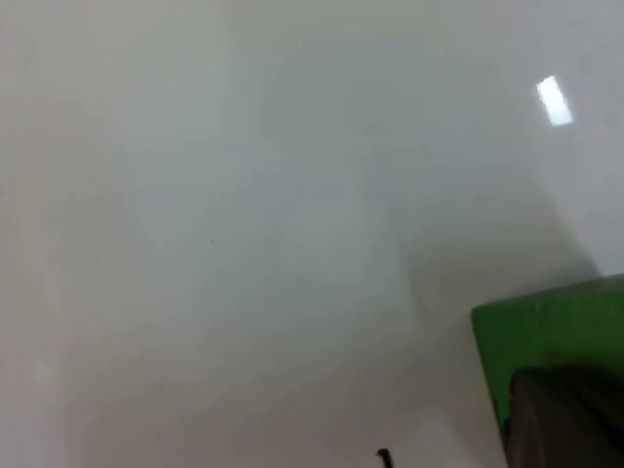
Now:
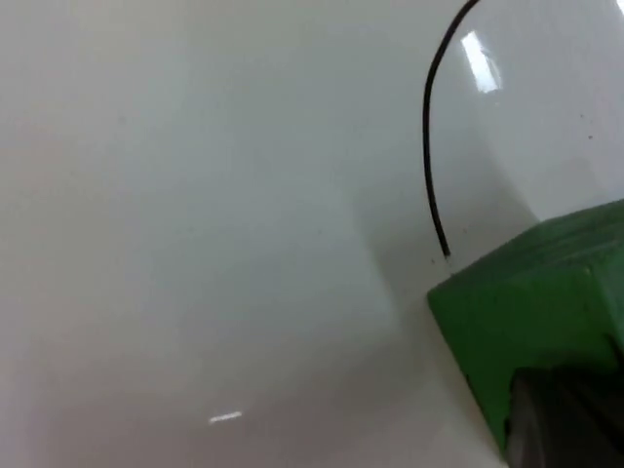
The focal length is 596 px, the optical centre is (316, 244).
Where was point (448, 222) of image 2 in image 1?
out of view
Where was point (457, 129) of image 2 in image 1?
out of view
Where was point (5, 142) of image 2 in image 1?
[365, 186]
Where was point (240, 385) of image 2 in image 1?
hidden
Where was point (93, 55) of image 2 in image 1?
[419, 117]
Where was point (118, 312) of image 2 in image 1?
[441, 326]
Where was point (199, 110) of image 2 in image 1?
[491, 163]
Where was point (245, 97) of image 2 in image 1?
[523, 152]
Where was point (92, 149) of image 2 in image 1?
[420, 193]
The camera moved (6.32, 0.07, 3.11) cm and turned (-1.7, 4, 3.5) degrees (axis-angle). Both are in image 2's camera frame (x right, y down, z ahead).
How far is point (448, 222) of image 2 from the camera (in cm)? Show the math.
Same point in image 1: out of view, so can't triangulate
Depth by eye ≈ 16.7 cm
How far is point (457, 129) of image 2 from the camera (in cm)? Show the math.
Same point in image 1: out of view, so can't triangulate
Depth by eye ≈ 17.4 cm
